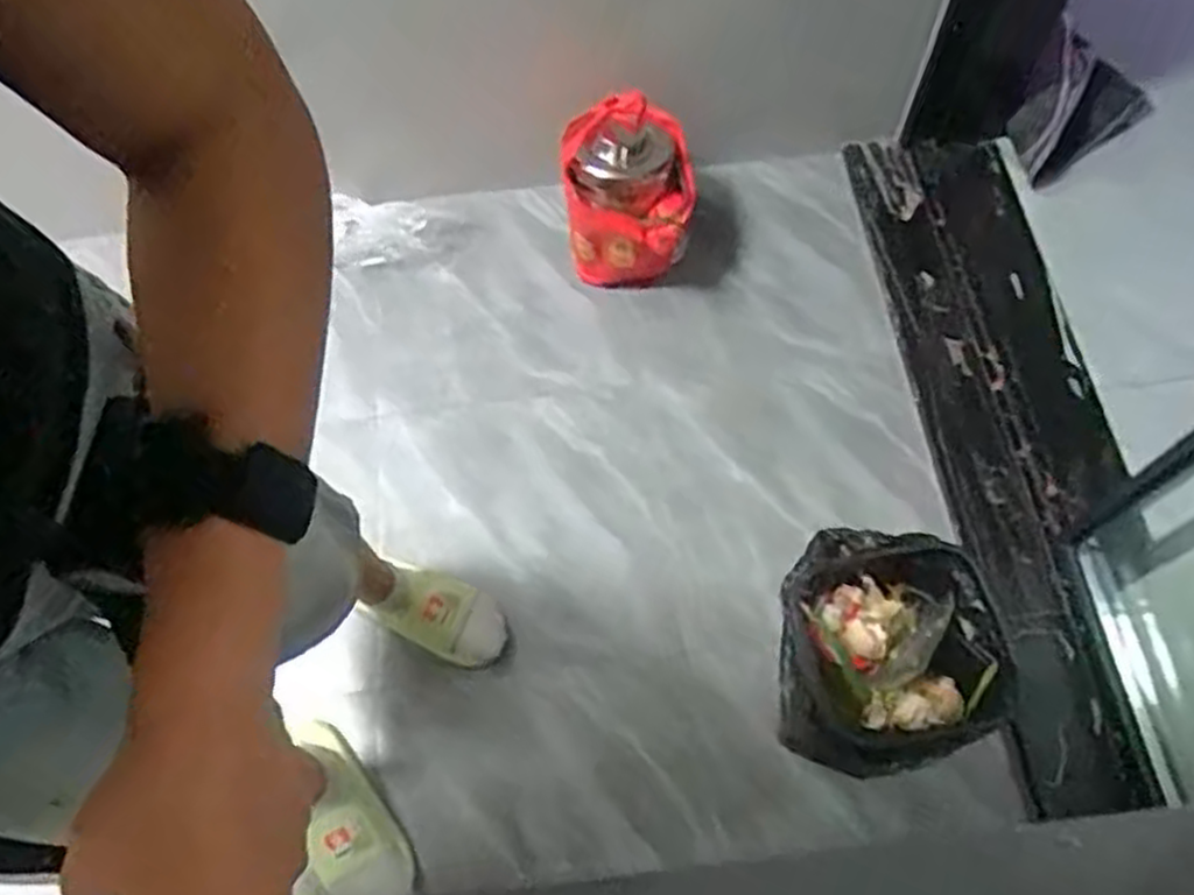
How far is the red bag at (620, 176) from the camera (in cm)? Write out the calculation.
Opposite edges: (628, 90), (628, 286)
Physical span ≈ 25.9 cm
Span in pixels = 286 − 90 = 196 px
Focal length ≈ 890 px
Distance = focal length × physical span / span in pixels = 890 × 25.9 / 196 = 117.6 cm
